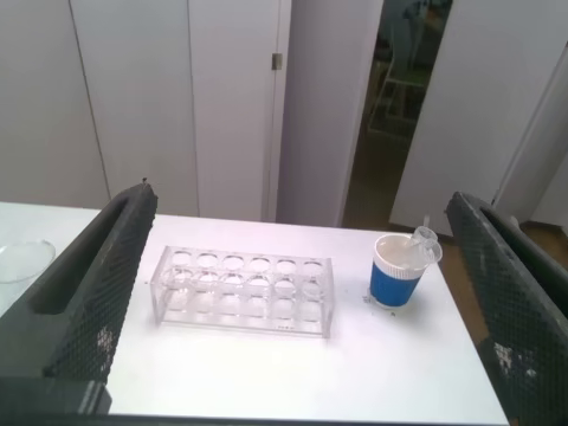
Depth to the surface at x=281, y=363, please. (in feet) 1.6 feet, roughly.
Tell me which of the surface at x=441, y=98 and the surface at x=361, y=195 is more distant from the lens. The surface at x=361, y=195, by depth.
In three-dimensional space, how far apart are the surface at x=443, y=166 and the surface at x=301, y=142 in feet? My estimate is 2.2 feet.
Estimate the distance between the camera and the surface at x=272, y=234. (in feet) 2.3 feet.
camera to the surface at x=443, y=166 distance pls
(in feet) The surface at x=443, y=166 sits about 5.4 feet away.
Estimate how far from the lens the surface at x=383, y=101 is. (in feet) Around 9.4 feet.
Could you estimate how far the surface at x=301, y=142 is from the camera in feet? Roughly 4.5 feet from the viewpoint.
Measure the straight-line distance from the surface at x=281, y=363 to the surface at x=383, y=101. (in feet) Best guess: 8.8 feet.
